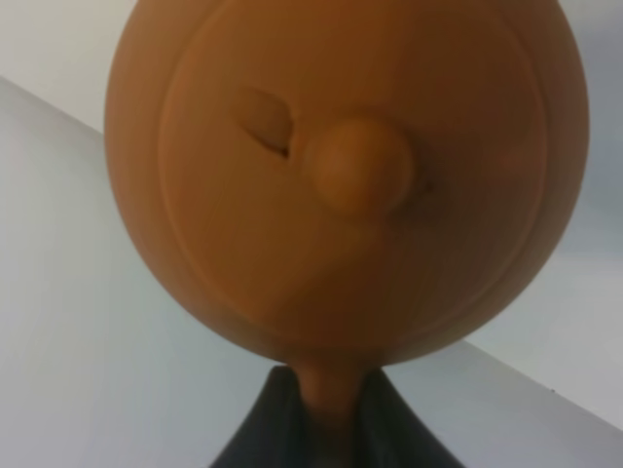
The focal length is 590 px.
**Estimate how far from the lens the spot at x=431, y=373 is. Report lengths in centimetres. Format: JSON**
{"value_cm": 34.5}

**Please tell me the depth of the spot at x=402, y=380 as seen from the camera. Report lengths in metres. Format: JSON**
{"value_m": 0.347}

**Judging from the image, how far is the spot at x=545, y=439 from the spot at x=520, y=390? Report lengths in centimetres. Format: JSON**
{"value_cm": 2.9}

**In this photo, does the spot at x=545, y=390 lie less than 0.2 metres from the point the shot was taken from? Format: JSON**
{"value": false}

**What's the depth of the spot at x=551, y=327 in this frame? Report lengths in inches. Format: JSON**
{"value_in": 11.1}

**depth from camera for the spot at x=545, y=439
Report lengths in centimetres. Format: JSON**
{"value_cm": 32.9}

